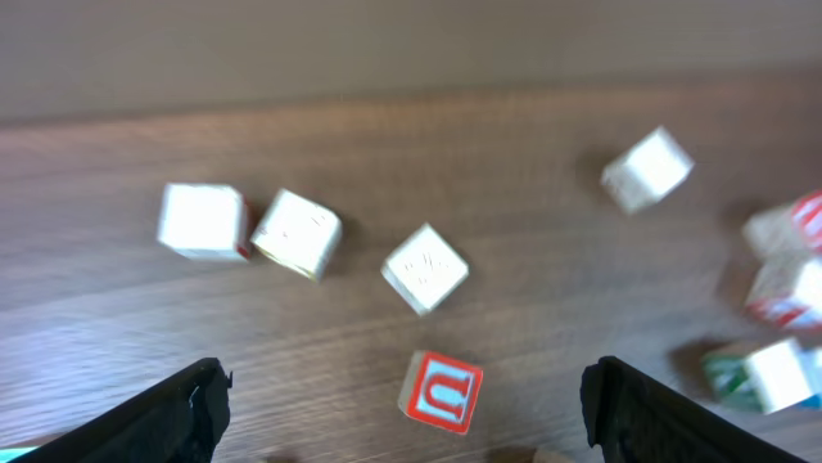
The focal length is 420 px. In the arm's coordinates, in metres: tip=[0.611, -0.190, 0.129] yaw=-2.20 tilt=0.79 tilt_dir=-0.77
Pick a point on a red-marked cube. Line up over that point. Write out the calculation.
Red-marked cube: pixel (441, 387)
Where the gripper would land: (373, 375)
Offset right in the picture ~ 0.029 m
Offset up in the picture ~ -0.005 m
Picture right, in the arm's axes = (cos(yaw), sin(yaw)) = (cos(-2.20), sin(-2.20)) = (-0.589, -0.808)
Picture up, in the arm's axes = (-sin(yaw), cos(yaw)) = (0.808, -0.589)
Move = offset right * picture right + offset up * picture up = 0.029 * (-0.589, -0.808) + (-0.005) * (0.808, -0.589) = (-0.021, -0.020) m
Goal = tip + move = (0.611, -0.190) + (-0.021, -0.020) = (0.590, -0.210) m
Length of the move = sqrt((-0.021)**2 + (-0.020)**2) = 0.029 m
Lined up to begin with (within 0.02 m)? 0.029 >= 0.02, so no
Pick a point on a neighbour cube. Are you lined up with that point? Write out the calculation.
Neighbour cube: pixel (203, 214)
Where the gripper would land: (373, 375)
Offset right in the picture ~ -0.085 m
Offset up in the picture ~ 0.071 m
Picture right, in the arm's axes = (cos(yaw), sin(yaw)) = (cos(-2.20), sin(-2.20)) = (-0.589, -0.808)
Picture up, in the arm's axes = (-sin(yaw), cos(yaw)) = (0.808, -0.589)
Move = offset right * picture right + offset up * picture up = -0.085 * (-0.589, -0.808) + 0.071 * (0.808, -0.589) = (0.107, 0.027) m
Goal = tip + move = (0.611, -0.190) + (0.107, 0.027) = (0.718, -0.163) m
Length of the move = sqrt(0.107**2 + 0.027**2) = 0.110 m
Lined up (within 0.02 m)? 0.110 >= 0.02, so no
